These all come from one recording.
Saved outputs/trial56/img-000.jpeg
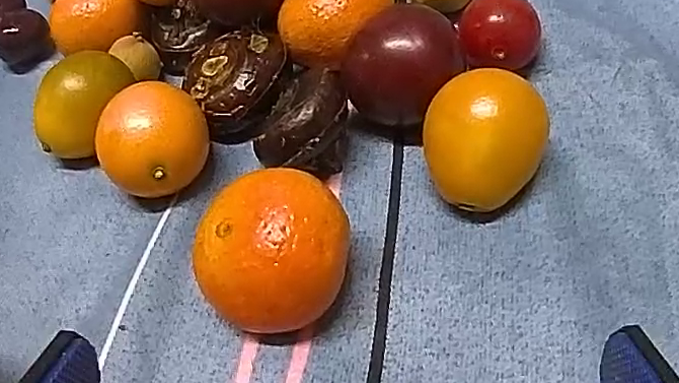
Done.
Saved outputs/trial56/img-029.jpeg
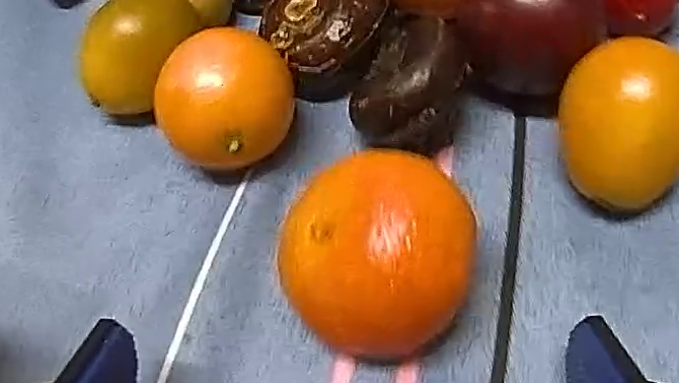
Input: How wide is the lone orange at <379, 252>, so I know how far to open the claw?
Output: 40 mm
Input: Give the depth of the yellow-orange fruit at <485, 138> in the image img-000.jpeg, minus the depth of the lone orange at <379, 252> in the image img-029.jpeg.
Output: 51 mm
